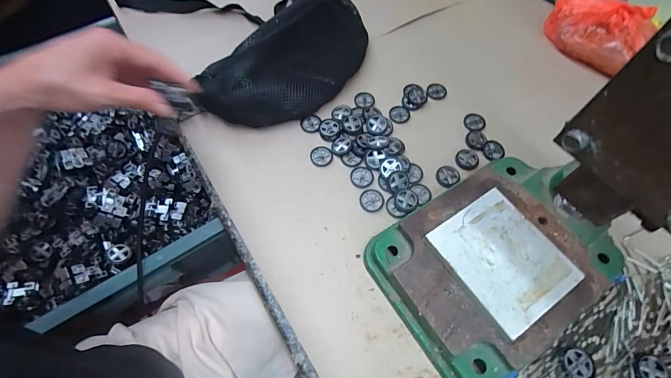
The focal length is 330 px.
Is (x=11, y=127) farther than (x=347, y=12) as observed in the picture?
No

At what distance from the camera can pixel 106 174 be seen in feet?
1.54

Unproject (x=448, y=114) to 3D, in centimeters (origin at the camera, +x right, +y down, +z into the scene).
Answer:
(15.0, -9.9, 43.8)

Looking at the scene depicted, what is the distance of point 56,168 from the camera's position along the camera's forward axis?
1.535ft

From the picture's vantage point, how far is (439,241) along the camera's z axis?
30.2 centimetres

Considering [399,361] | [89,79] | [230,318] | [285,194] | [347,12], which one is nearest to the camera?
[89,79]

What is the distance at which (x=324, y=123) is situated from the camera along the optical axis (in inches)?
16.52

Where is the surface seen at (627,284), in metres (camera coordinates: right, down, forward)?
(0.296, 0.096, 0.335)

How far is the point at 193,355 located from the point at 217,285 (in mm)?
87

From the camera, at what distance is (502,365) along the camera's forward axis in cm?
27.4

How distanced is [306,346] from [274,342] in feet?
0.57

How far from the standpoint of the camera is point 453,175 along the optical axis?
0.39m

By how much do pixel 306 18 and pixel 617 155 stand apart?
384 mm

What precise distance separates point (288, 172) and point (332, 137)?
0.07 metres

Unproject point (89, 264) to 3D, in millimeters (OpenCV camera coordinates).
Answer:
(-311, 95, 416)

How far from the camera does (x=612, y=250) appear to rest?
329 millimetres

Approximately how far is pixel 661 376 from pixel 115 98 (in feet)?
1.74

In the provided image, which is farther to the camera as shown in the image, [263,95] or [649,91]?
[263,95]

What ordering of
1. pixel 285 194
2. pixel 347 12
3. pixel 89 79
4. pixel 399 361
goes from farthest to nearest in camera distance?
1. pixel 347 12
2. pixel 285 194
3. pixel 399 361
4. pixel 89 79

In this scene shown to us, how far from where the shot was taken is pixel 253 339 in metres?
0.44

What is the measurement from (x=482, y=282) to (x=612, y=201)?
0.431 ft

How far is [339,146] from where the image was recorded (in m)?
0.41
